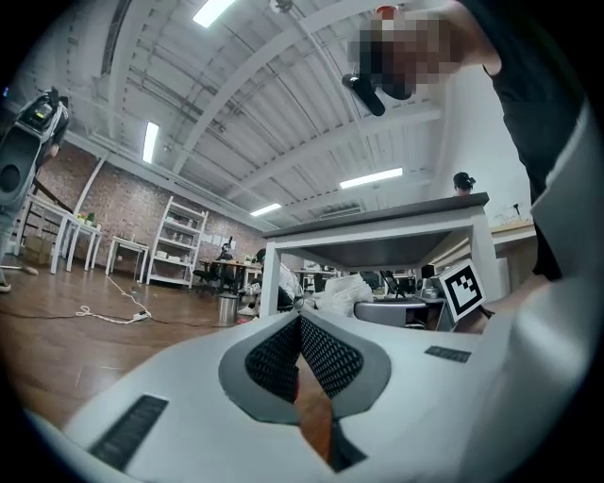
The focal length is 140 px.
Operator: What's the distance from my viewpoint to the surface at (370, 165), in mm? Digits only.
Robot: 2618
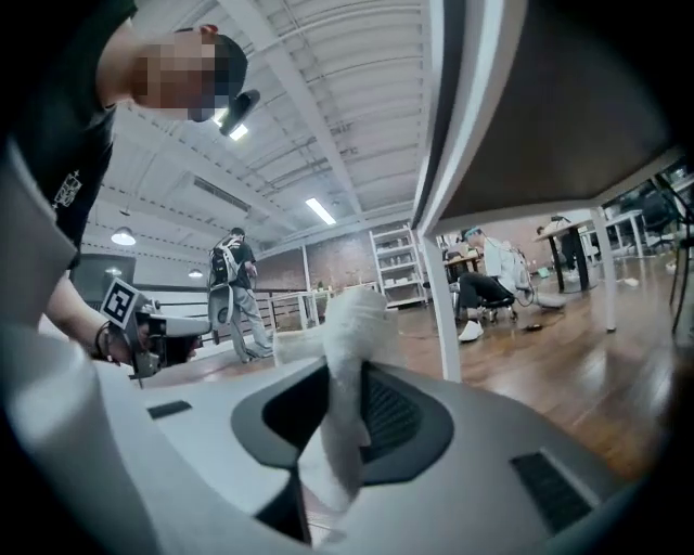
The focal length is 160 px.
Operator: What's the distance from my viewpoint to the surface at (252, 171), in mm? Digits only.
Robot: 2413
